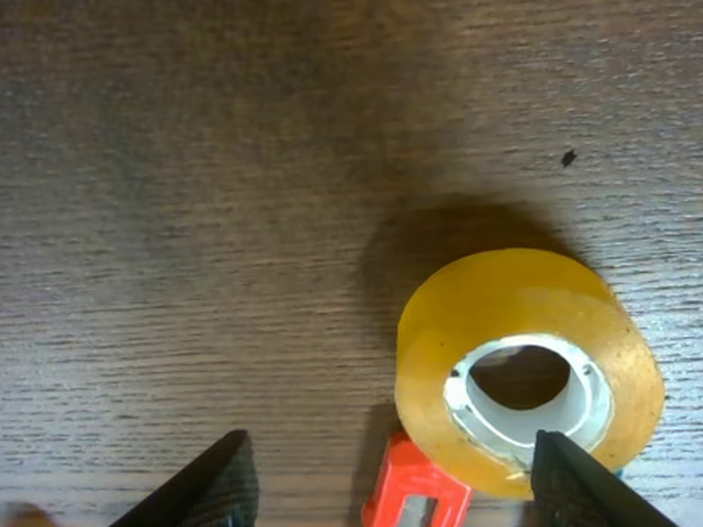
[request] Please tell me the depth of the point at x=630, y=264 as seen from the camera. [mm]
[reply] 108
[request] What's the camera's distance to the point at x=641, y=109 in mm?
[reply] 94
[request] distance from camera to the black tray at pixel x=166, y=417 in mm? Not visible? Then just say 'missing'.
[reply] missing
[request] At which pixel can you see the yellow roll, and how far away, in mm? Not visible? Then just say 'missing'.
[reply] x=532, y=371, 122 millimetres
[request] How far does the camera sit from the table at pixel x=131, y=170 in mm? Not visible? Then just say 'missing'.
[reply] 112
